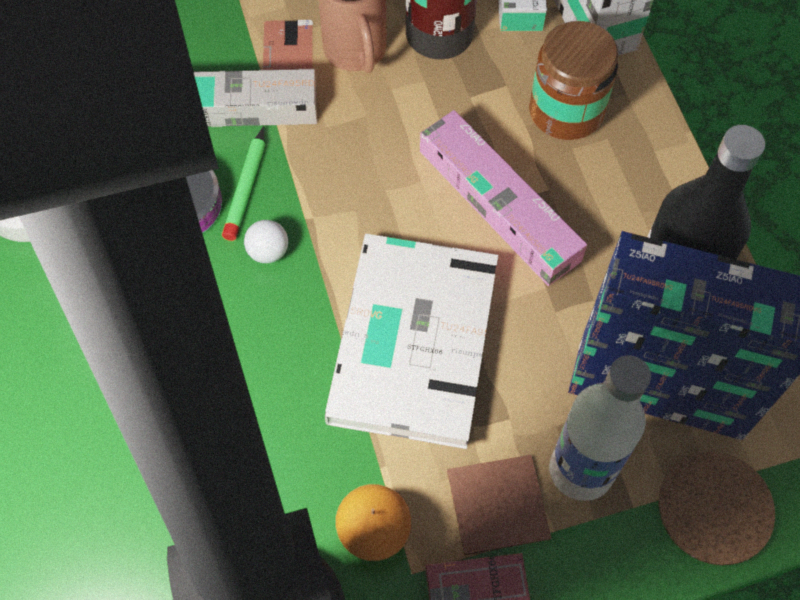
Q: Check whether the tile at 498,504 lies at a greater depth than the box at 258,97. (Y/N)
A: N.
Q: Give the 3D distance separating the tile at 498,504 and the mug at 353,33. Roughly is fine.
A: 51 centimetres.
Q: Find the distance between the mug at 353,33 and the camera. Roughly is fine.
A: 116 centimetres.
